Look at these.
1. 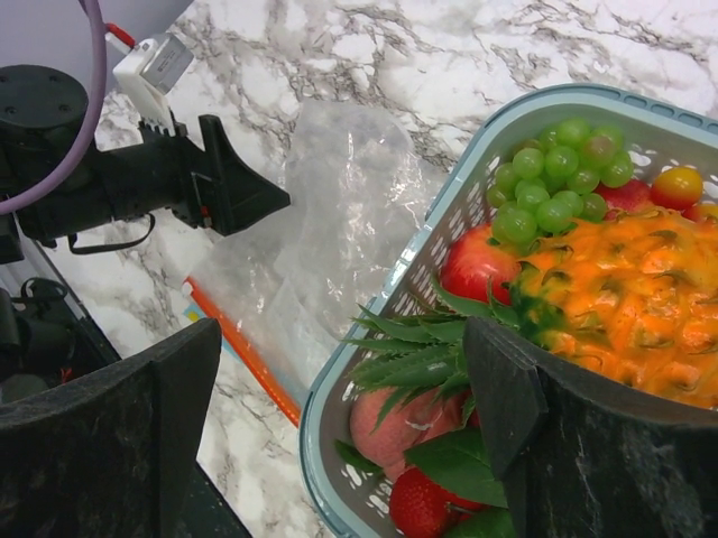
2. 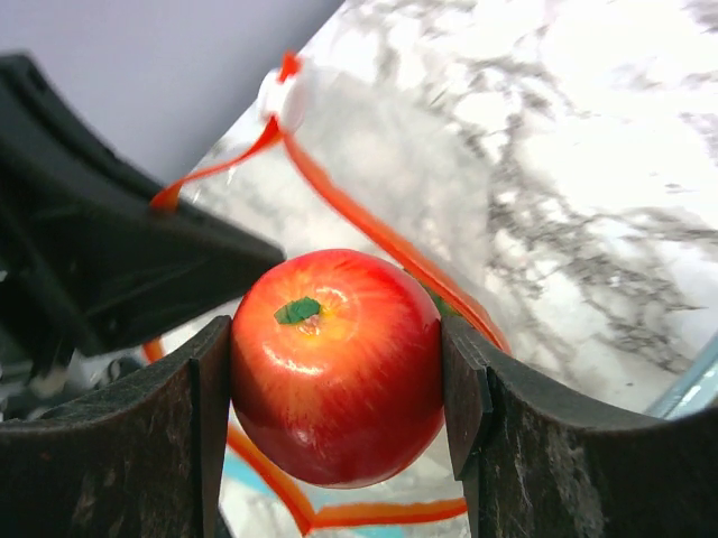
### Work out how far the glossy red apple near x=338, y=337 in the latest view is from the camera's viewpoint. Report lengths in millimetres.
Maybe 121 millimetres.

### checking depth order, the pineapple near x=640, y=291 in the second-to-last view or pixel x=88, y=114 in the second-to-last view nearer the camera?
The pineapple near x=640, y=291 in the second-to-last view is closest.

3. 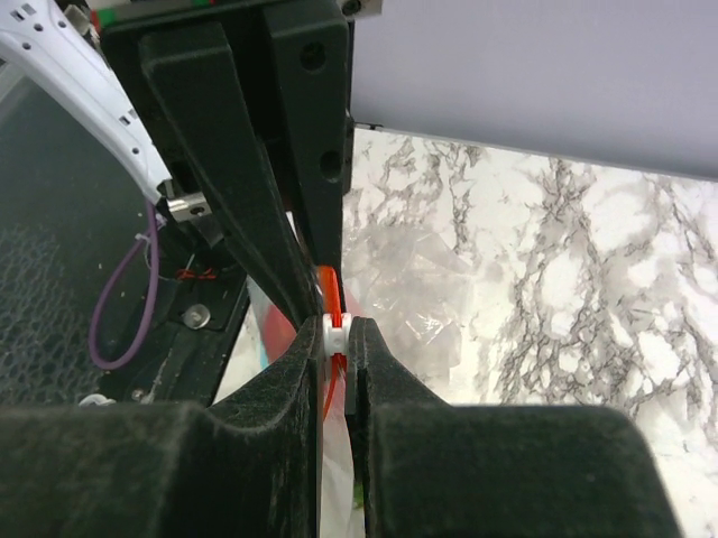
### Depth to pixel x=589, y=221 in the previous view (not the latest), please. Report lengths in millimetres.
Its depth is about 355 millimetres.

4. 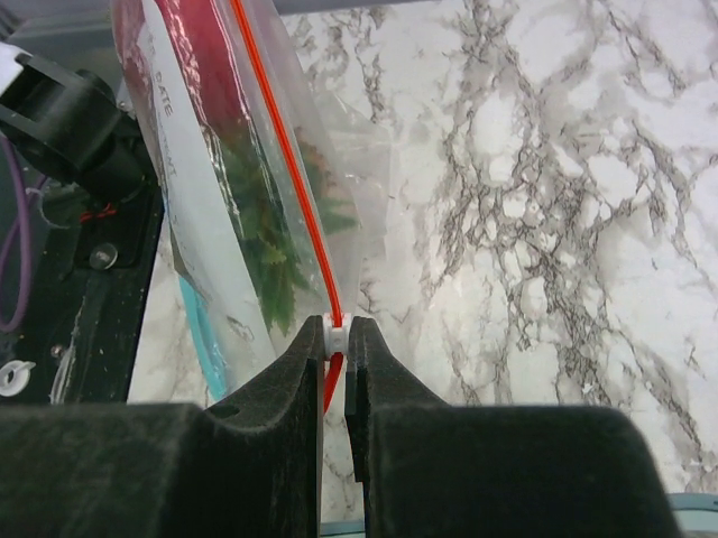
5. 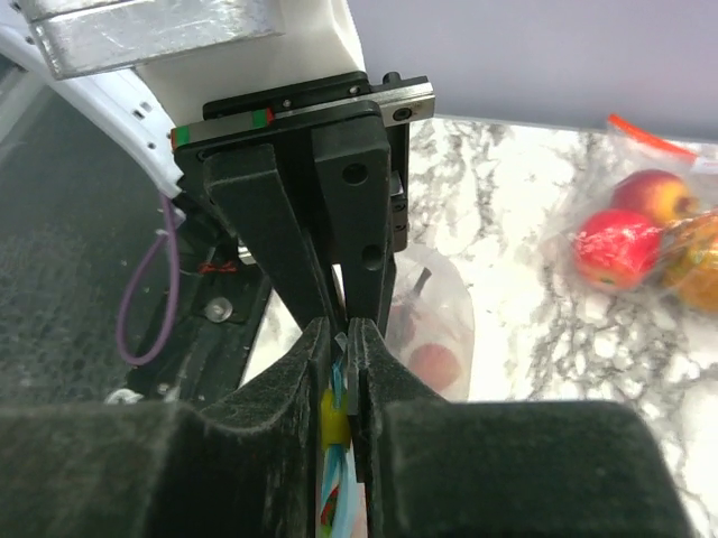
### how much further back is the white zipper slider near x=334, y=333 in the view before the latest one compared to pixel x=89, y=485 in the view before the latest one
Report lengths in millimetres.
That's about 106 millimetres.

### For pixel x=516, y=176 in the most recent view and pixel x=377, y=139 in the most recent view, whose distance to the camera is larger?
The more distant is pixel x=516, y=176 in the most recent view.

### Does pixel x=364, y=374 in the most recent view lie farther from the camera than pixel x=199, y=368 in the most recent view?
no

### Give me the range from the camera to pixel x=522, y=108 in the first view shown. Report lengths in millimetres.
266 millimetres from the camera.

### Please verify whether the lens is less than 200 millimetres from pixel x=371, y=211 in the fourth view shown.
no

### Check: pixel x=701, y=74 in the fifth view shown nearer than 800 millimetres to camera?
yes

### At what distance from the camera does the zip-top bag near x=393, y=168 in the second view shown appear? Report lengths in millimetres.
Approximately 450 millimetres.

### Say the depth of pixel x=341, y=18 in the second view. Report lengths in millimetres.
It's roughly 548 millimetres from the lens.

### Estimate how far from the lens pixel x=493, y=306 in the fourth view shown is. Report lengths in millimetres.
About 386 millimetres from the camera.

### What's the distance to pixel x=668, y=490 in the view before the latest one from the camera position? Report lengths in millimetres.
I'd say 31 millimetres.

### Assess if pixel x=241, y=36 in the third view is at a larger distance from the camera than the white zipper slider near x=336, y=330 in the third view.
no

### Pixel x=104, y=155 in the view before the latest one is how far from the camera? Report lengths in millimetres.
Pixel x=104, y=155 in the view before the latest one sits about 411 millimetres away.

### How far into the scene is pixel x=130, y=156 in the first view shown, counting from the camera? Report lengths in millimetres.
332 millimetres.

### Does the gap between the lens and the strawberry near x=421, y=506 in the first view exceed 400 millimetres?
no

